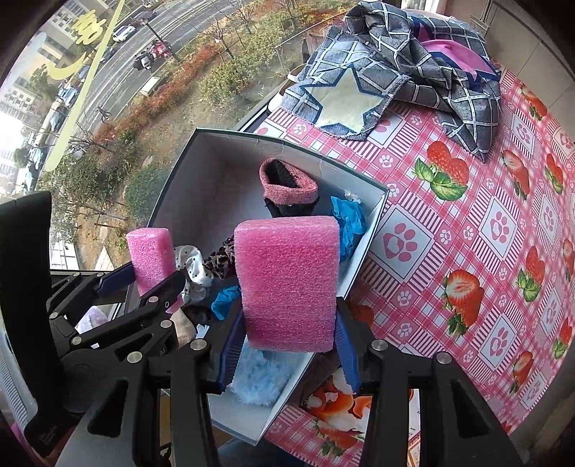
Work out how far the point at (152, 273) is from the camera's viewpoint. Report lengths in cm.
Close to 16.6 cm.
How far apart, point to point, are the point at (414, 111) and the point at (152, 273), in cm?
About 38.6 cm, straight-line.
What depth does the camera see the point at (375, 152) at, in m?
That's 0.252 m.
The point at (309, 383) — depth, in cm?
Around 20.3 cm.
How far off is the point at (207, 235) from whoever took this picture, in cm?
Maybe 27.9 cm.
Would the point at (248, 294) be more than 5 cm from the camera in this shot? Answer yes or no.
Yes.
